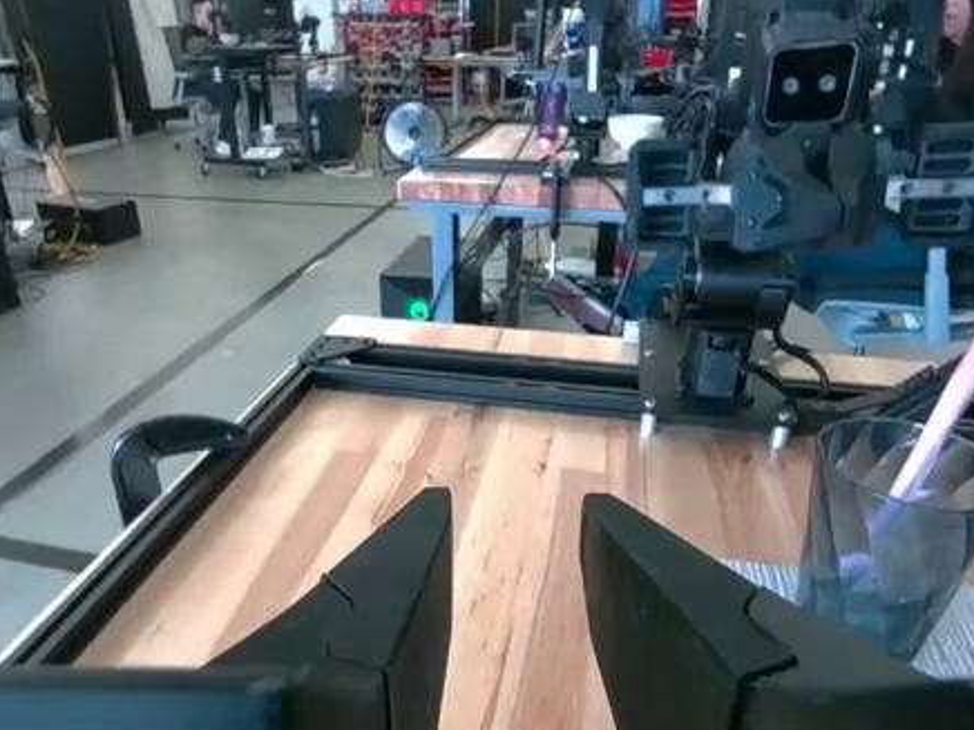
> Relative to the gripper's current aim, how far over and up or down is the cup near (890, 550)?
A) right: 7.8 in / down: 5.2 in B) left: 7.8 in / up: 5.2 in C) right: 7.8 in / up: 5.2 in D) left: 7.8 in / down: 5.2 in
A
> how much further forward from fingertips to the cup near (890, 550)
A) 14.1 in B) 8.3 in
B
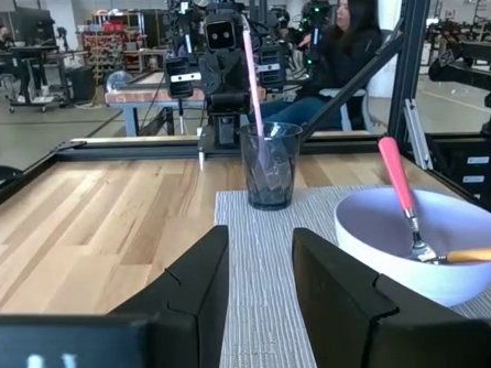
> Relative to the gripper's current aim, how far over and up or down is the pink-handled utensil near (422, 247)?
A) left: 6.9 in / up: 4.8 in B) left: 6.9 in / down: 4.8 in C) right: 6.9 in / up: 4.8 in D) right: 6.9 in / down: 4.8 in
D
> how much further forward from fingertips to the cup near (270, 152)
A) 37.8 in B) 14.7 in C) 23.6 in
B
